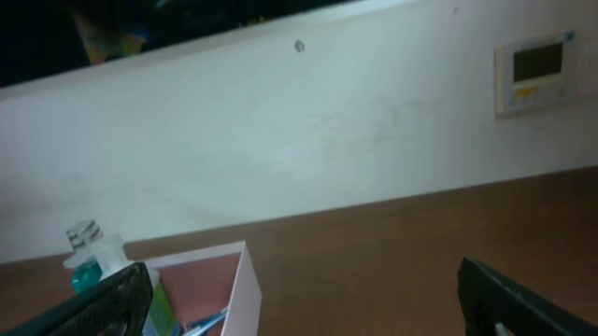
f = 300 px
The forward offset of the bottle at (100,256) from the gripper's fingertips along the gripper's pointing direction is 172 mm.
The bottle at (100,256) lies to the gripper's left.
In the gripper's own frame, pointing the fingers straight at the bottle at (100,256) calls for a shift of 204 mm left and 143 mm down.
